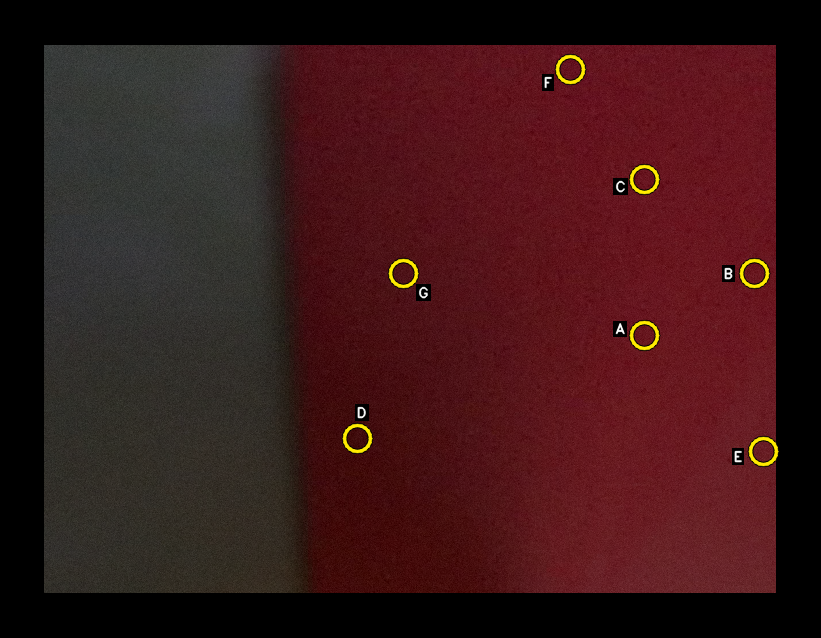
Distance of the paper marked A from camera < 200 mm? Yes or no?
Yes
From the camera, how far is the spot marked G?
68 mm
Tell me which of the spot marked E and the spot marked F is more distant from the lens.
The spot marked E
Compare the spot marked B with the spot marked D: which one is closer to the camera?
The spot marked D
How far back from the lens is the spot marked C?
81 mm
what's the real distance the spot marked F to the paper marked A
27 mm
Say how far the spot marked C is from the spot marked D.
35 mm
